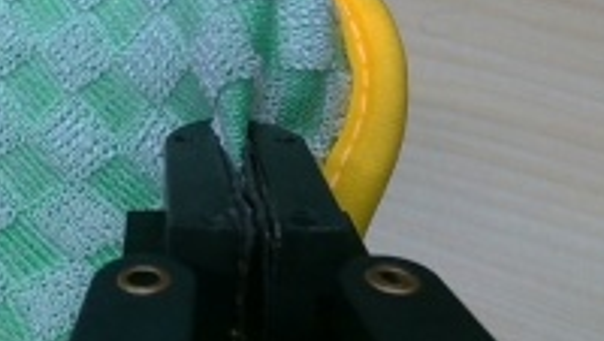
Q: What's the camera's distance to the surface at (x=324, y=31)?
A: 4.9 inches, roughly.
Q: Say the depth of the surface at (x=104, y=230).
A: Roughly 4.2 inches.
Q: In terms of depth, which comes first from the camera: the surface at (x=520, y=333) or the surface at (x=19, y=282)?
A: I'd say the surface at (x=19, y=282).
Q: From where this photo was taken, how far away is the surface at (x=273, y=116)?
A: The depth is 4.7 inches.
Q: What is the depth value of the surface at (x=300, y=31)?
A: Approximately 4.8 inches.
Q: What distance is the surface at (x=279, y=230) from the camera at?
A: It's about 3.0 inches away.
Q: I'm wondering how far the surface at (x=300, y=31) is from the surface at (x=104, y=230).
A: Roughly 2.0 inches.
